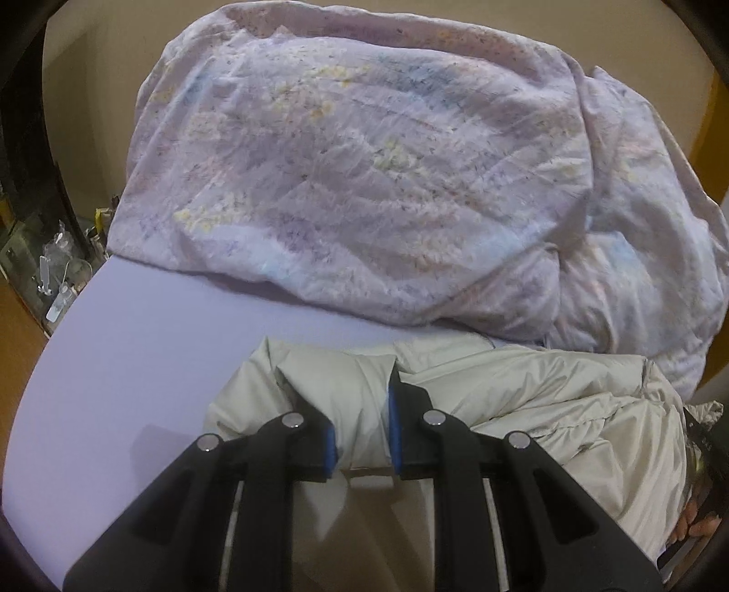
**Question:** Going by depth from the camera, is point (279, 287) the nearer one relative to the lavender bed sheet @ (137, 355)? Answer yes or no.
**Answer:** no

